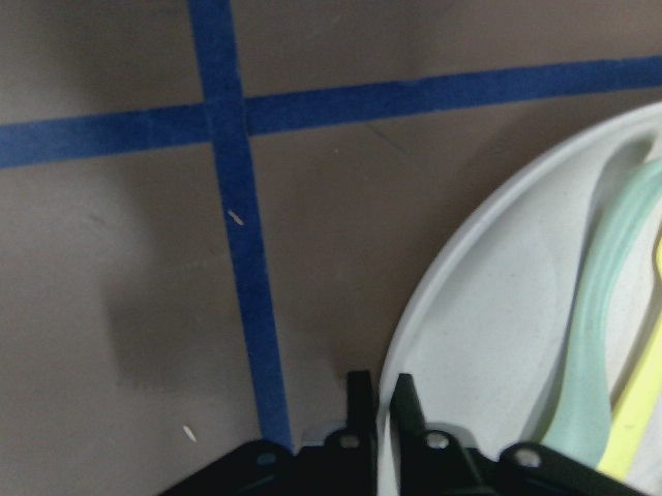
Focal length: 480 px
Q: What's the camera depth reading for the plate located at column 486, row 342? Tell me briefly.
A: Around 17.7 cm.
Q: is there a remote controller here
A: No.
